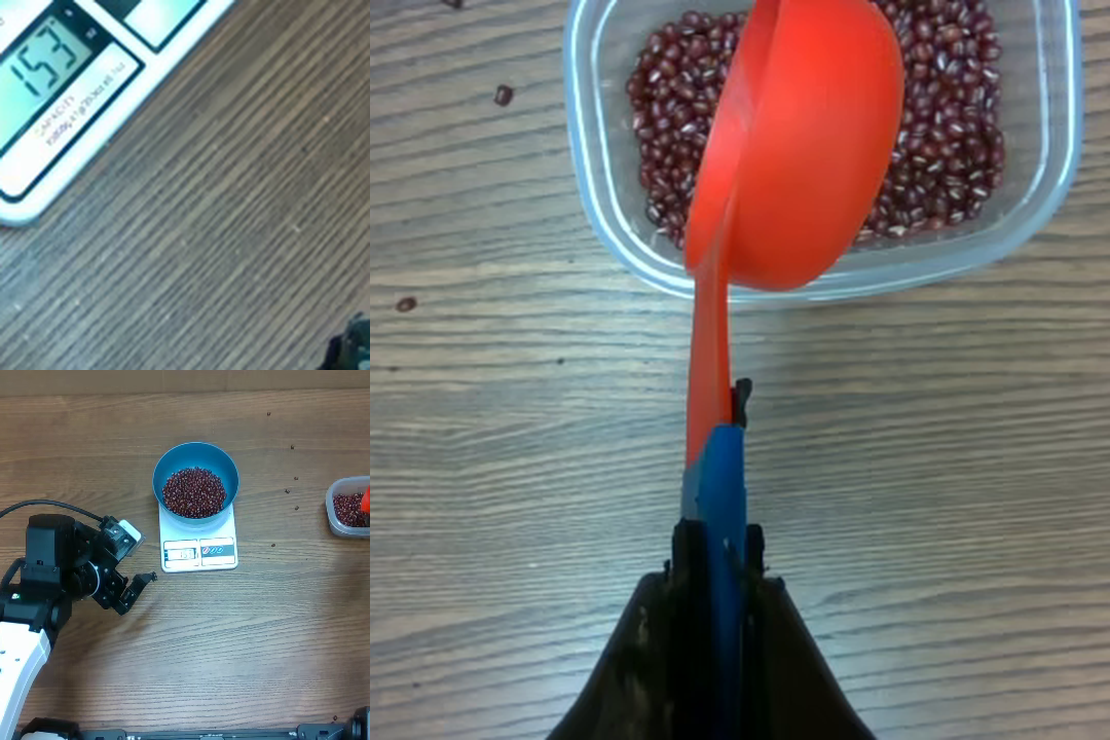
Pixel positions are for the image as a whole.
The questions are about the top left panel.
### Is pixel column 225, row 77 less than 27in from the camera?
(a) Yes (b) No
a

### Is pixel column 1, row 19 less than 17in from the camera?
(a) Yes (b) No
a

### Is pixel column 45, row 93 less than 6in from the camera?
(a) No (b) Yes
a

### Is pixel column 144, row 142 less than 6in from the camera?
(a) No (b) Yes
a

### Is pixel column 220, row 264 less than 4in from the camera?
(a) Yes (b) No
b

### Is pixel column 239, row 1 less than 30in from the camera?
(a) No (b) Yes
b

